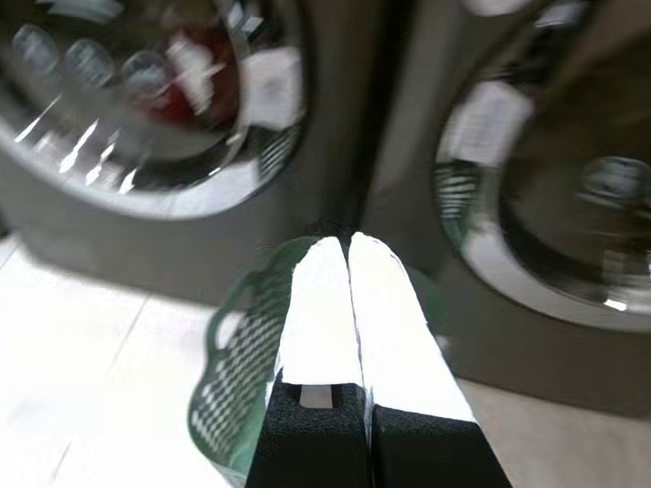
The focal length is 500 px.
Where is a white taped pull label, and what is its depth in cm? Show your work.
Location: (490, 118)
Edges: (466, 160), (508, 84)
Size in pixels = √((508 - 466)² + (160 - 84)²) = 87 px
Physical size ≈ 9.6 cm
Distance from the camera = focal length · physical size / size in pixels = 500 · 9.6 / 87 = 55.2 cm
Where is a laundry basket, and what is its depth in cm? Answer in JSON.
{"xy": [226, 413], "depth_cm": 70.2}
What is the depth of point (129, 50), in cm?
58.8
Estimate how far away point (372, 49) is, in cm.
54.2
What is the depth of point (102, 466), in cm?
85.6
